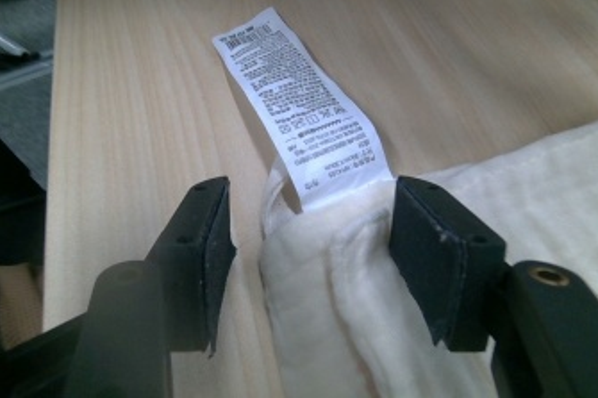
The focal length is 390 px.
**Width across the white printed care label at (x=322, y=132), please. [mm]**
29 millimeters

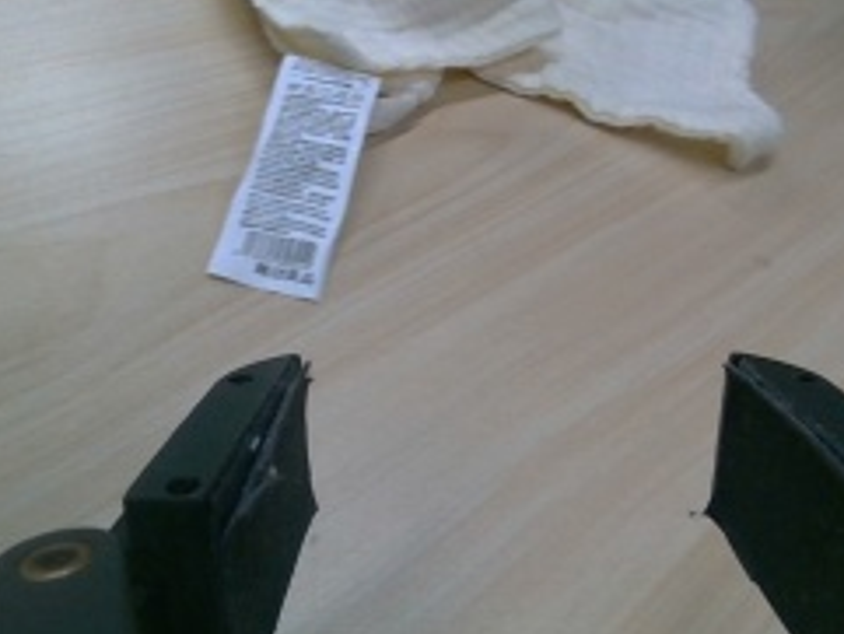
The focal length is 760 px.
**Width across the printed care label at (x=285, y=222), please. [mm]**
27 millimeters

